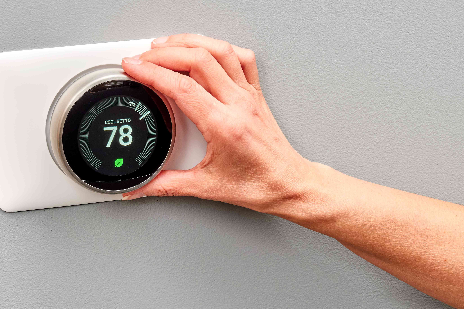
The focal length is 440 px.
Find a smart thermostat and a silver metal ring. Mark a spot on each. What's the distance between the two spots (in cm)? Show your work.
Smart thermostat: pixel (82, 126), depth ≈ 29.2 cm
Silver metal ring: pixel (69, 103), depth ≈ 29.1 cm
Offset in the image plane ≈ 1.8 cm
Depth offset = 29.2 − 29.1 = 0.1 cm
Distance = √(offset in the image plane² + depth offset²) = √(1.8² + 0.1²) = 1.8 cm
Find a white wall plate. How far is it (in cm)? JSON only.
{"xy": [29, 121], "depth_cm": 30.8}
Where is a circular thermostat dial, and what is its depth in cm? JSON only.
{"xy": [109, 131], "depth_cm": 29.7}
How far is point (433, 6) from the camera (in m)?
0.352
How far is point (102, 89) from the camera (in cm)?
29.1
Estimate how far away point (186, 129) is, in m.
0.330
